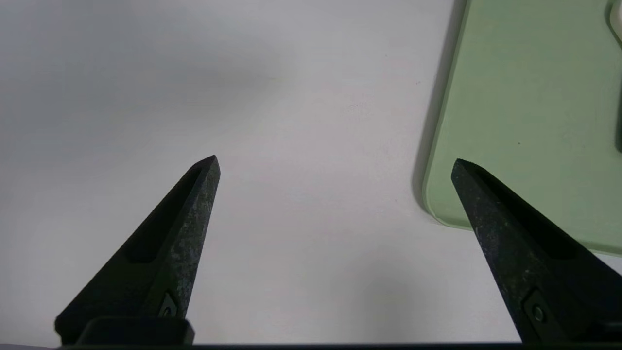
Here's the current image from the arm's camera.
1. How far into the scene is point (250, 311), counting from the camera? Report lengths in millimetres.
280
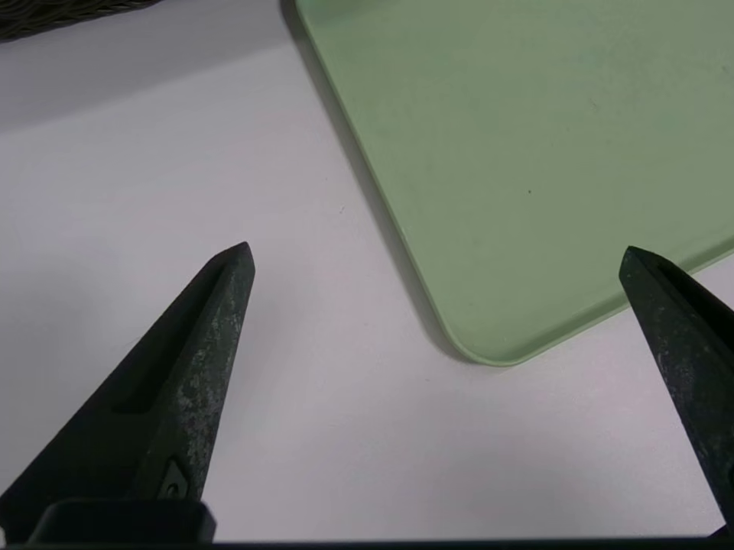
2. How far into the scene is point (93, 267), counting from the camera? Report lengths in millimetres.
260
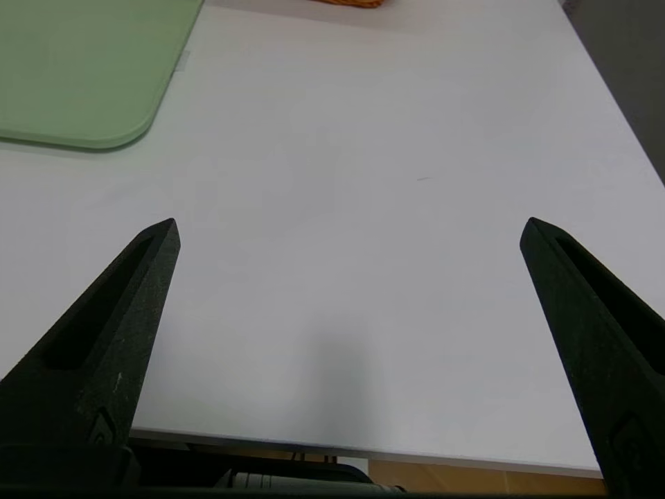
3. How far into the scene is point (602, 241), counting from the camera? Report lengths in millimetres.
319
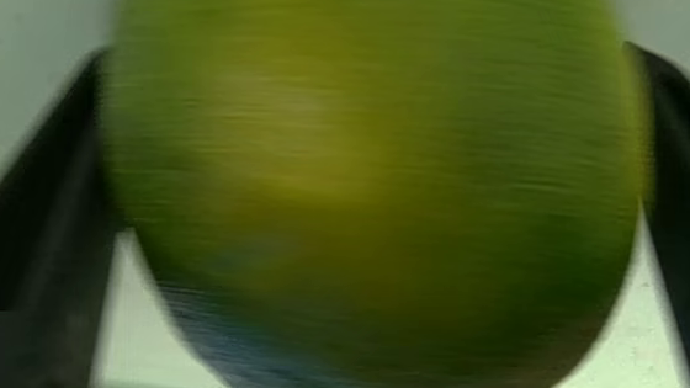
4. How far into the scene is point (422, 251), counting from the camera? Report lengths in millimetres.
80
